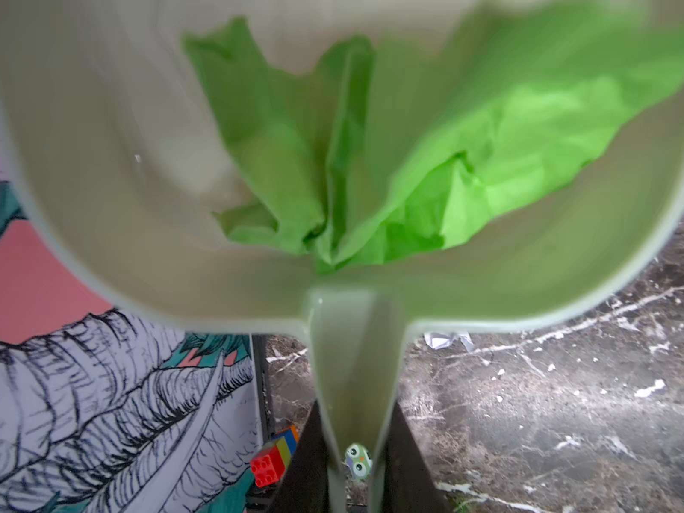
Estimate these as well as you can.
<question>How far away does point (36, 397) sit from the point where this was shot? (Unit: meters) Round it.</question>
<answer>In camera coordinates, point (36, 397) has a depth of 0.25 m.</answer>
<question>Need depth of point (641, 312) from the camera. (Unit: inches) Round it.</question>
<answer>The camera is separated from point (641, 312) by 12 in.</answer>
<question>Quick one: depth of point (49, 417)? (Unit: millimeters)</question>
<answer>Looking through the camera, point (49, 417) is about 261 mm away.</answer>
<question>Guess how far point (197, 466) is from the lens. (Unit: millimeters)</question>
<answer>The z-distance from the camera to point (197, 466) is 391 mm.</answer>
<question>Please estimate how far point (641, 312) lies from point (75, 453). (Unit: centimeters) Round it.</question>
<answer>Measured in 3D, the distance from point (641, 312) to point (75, 453) is 58 cm.</answer>
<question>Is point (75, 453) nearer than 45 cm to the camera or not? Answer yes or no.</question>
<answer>yes</answer>
